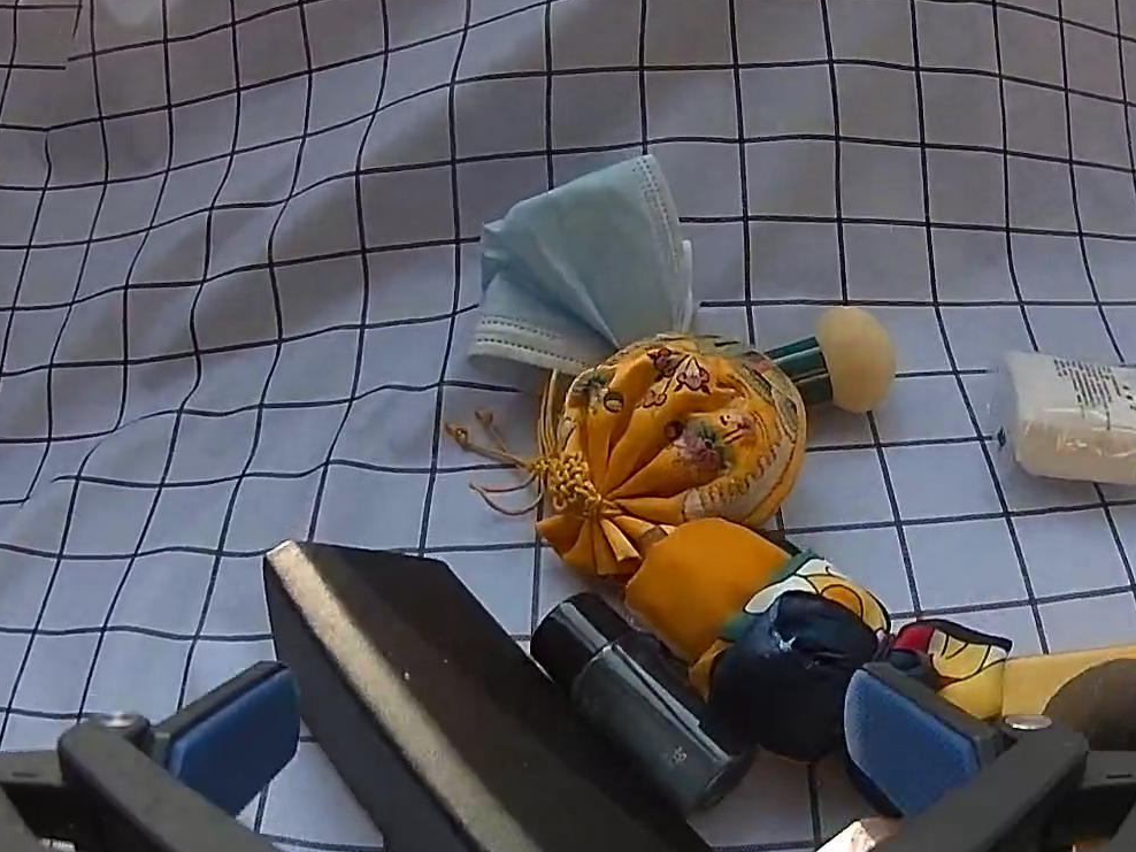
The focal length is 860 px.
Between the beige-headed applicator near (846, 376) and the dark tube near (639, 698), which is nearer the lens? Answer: the dark tube
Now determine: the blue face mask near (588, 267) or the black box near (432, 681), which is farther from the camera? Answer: the blue face mask
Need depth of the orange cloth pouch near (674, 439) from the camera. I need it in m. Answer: about 0.254 m
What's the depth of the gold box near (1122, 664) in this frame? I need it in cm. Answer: about 16.1 cm
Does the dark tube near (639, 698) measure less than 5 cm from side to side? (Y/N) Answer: Y
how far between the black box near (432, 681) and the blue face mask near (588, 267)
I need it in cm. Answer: about 15.5 cm
